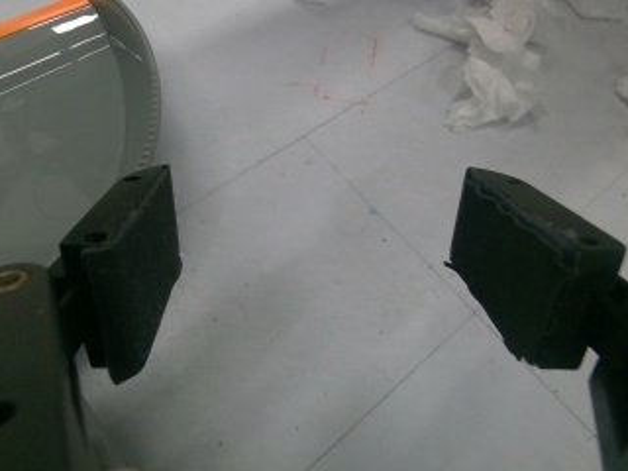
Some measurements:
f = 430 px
Operator: Camera distance of pixel (59, 228)? Reply in plain English.
Robot: The picture puts pixel (59, 228) at a depth of 5.7 in.
Operator: How far apart are pixel (193, 95) and pixel (438, 428) in real space, point to point? Reply in plain English.
Robot: The distance of pixel (193, 95) from pixel (438, 428) is about 6.1 in.
Operator: What's the distance from my viewpoint to pixel (546, 177)? Reply in plain English.
Robot: In camera coordinates, pixel (546, 177) has a depth of 6.9 in.
